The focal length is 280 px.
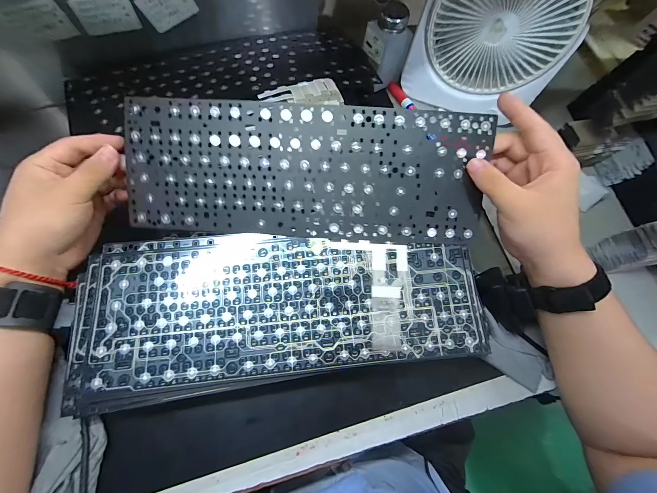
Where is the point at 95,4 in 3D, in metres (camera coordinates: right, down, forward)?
(-0.266, -0.276, 0.316)

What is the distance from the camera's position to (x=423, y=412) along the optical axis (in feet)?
0.951

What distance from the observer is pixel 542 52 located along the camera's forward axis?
348 millimetres

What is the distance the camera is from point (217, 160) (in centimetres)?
26.2

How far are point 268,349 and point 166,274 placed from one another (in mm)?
121

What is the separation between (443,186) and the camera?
26.4 centimetres

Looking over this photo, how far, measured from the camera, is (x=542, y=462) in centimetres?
100.2

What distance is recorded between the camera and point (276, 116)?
0.832ft

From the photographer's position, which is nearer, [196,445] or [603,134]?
[196,445]

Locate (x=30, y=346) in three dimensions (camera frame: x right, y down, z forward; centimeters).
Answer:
(-25.7, 8.6, 23.8)

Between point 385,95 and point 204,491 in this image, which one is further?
point 385,95

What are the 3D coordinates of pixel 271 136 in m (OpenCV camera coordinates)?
(-0.053, -0.102, 0.256)

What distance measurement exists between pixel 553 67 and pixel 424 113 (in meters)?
0.244

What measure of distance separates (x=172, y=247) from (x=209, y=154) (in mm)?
96

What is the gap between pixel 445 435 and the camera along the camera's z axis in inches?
18.82

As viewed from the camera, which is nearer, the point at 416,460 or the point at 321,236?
the point at 321,236

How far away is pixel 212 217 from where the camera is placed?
10.63 inches

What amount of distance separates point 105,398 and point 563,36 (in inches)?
23.55

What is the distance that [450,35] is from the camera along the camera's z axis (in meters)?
0.364

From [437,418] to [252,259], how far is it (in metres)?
0.252

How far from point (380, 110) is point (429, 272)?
159mm
